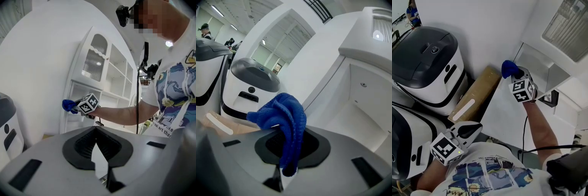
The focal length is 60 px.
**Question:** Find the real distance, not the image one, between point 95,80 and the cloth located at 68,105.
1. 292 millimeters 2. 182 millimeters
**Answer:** 1

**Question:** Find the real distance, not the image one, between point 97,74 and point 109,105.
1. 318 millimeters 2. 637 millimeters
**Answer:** 2

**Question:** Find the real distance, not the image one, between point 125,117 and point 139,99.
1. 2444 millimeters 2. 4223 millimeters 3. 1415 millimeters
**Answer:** 1

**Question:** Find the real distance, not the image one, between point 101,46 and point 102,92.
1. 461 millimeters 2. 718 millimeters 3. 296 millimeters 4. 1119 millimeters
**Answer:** 1

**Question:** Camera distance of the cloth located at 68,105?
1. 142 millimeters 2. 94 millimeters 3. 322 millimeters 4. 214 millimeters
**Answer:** 3

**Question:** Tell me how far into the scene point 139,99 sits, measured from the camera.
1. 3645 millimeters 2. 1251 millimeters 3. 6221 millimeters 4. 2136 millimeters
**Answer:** 4

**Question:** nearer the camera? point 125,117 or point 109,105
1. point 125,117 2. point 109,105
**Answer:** 1

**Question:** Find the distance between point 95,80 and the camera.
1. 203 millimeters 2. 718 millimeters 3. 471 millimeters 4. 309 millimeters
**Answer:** 3

